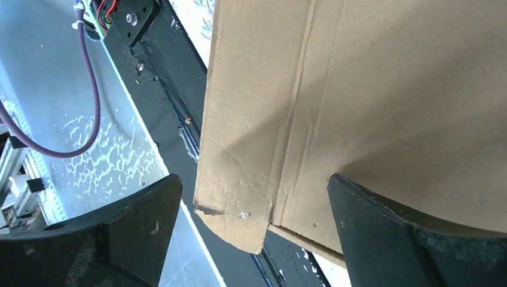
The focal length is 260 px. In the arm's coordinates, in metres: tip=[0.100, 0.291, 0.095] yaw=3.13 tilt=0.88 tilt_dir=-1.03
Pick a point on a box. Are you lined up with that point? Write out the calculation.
Box: pixel (356, 89)
Where the gripper would land if lowered straight down: (272, 170)
Offset right in the picture ≈ 0.049 m
Offset up in the picture ≈ 0.050 m
Picture right, in the arm's axes = (cos(yaw), sin(yaw)) = (cos(3.13), sin(3.13)) = (-1.000, 0.012)
Picture up, in the arm's axes = (-sin(yaw), cos(yaw)) = (-0.012, -1.000)
Move = offset right × picture right + offset up × picture up = 0.049 × (-1.000, 0.012) + 0.050 × (-0.012, -1.000) = (-0.050, -0.049) m
New position = tip + move = (0.100, 0.291) + (-0.050, -0.049) = (0.050, 0.242) m
Length of the move = √((-0.050)² + (-0.049)²) = 0.070 m
Lined up (within 0.02 m)? 0.070 ≥ 0.02, so no
